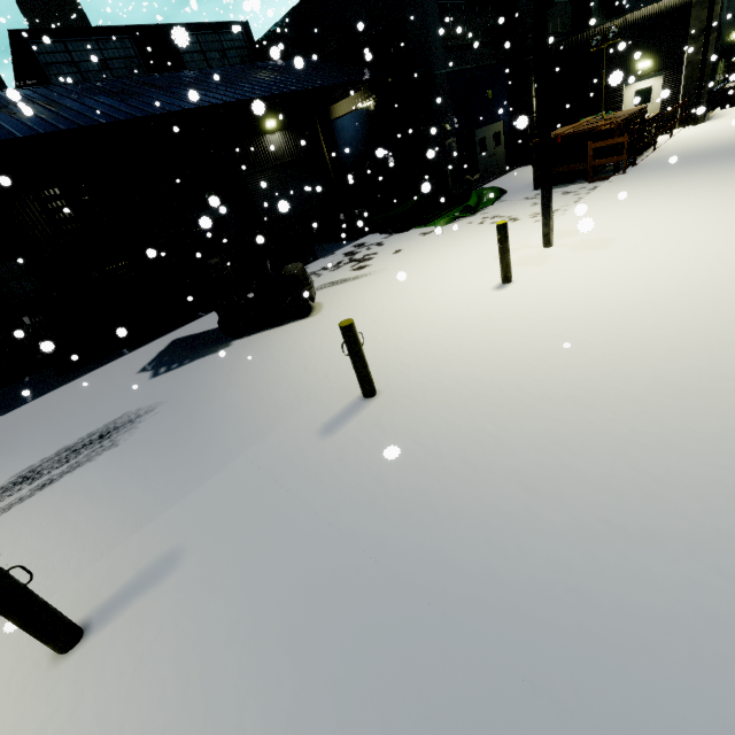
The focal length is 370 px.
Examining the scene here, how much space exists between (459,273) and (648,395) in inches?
227

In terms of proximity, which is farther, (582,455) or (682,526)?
(582,455)

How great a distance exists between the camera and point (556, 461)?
3.44 metres

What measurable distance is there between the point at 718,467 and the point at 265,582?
387 cm

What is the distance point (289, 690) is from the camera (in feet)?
8.11

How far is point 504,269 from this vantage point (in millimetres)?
7145

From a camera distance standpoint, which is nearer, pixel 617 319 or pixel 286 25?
pixel 617 319

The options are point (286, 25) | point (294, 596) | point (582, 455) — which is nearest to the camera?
point (294, 596)

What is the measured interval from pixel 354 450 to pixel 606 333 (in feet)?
12.2

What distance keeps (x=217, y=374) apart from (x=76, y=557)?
4.04 meters

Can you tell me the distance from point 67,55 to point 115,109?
9.01m

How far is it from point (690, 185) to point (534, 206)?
166 inches

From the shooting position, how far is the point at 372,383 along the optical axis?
16.8 feet

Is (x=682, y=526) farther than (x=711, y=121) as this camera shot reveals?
No

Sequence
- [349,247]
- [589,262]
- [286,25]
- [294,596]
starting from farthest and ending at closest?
[286,25]
[349,247]
[589,262]
[294,596]

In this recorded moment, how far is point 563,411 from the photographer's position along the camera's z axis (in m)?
3.94

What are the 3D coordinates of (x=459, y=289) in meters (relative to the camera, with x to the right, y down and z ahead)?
(2.03, -1.70, 8.07)

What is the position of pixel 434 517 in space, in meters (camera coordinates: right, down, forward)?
(0.60, 1.34, 3.29)

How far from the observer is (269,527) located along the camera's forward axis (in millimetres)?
3701

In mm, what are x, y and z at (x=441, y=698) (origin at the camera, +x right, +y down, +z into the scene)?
(449, 2007, 2227)

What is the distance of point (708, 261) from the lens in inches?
231

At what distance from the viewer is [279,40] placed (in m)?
20.3

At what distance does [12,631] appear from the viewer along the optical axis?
135 inches
